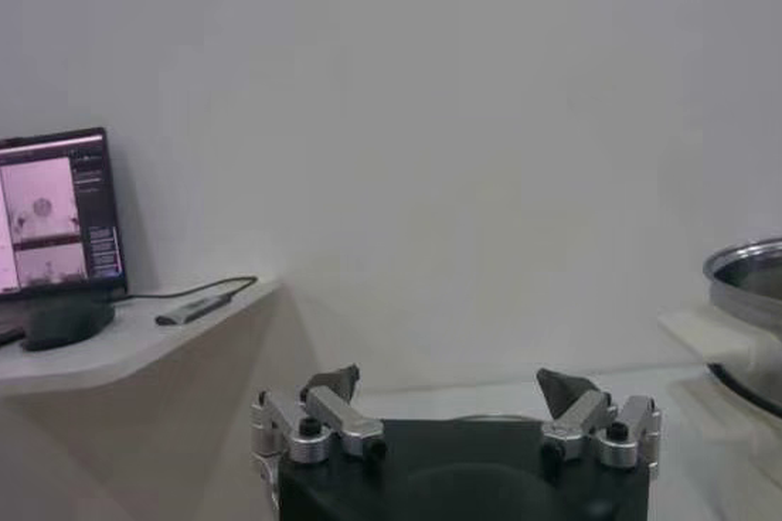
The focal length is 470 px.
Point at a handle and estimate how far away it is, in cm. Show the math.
Location: (724, 340)
Edge pixels: (668, 314), (778, 366)
Size in pixels = sqrt((778 - 668)**2 + (366 - 314)**2) = 122 px
True size ~ 8.2 cm
Distance from the camera = focal length * true size / size in pixels = 470 * 8.2 / 122 = 31.6 cm
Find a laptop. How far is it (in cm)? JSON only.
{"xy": [51, 259], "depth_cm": 69.4}
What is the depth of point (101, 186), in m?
0.69
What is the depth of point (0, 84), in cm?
70.1
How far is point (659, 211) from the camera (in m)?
0.65
